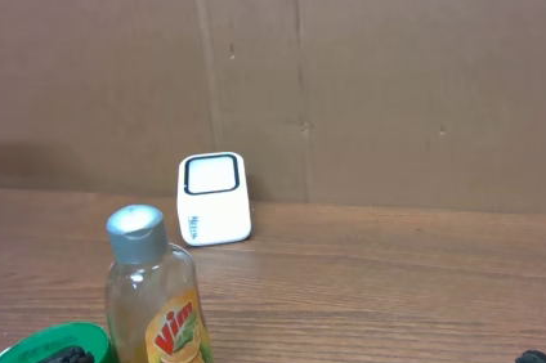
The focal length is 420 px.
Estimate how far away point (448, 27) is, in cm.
51.2
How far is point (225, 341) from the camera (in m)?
0.378
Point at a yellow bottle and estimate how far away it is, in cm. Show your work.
Location: (157, 330)
Edges: (111, 333), (200, 314)
Span in pixels = √((200 - 111)² + (333 - 314)²) = 91 px
Real span ≈ 5.3 cm
Depth = focal length · real span / span in pixels = 420 · 5.3 / 91 = 24.5 cm
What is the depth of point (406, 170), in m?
0.603
